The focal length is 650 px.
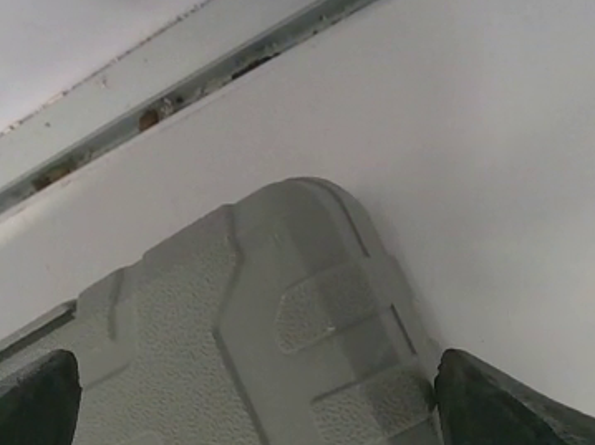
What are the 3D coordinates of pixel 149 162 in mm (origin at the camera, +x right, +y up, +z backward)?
(-51, 20, -224)

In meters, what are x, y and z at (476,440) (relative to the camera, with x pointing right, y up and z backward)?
(0.034, -0.041, -0.120)

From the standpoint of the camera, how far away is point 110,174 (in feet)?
0.758

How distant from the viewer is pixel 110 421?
0.538 ft

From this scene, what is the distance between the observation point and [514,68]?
0.182 metres

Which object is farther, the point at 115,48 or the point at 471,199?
the point at 115,48

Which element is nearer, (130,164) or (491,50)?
(491,50)

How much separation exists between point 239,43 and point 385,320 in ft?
0.392

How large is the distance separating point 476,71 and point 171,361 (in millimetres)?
114

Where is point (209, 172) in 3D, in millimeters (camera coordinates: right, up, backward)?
(-29, 16, -216)

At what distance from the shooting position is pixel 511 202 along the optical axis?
18.2cm

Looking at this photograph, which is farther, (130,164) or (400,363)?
(130,164)

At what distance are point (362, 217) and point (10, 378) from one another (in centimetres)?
9.0

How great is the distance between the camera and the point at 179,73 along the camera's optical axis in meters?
0.230

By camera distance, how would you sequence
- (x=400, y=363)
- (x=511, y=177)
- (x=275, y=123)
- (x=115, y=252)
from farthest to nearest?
(x=115, y=252) → (x=275, y=123) → (x=511, y=177) → (x=400, y=363)

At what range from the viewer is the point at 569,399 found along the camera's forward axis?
0.572ft

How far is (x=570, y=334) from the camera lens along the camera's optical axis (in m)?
0.175

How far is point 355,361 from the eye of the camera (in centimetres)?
13.9

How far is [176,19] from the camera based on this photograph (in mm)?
230

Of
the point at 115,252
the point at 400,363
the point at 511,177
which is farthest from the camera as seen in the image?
the point at 115,252

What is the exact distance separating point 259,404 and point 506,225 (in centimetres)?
8.5

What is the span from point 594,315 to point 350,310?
2.91 inches

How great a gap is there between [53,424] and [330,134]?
0.118m
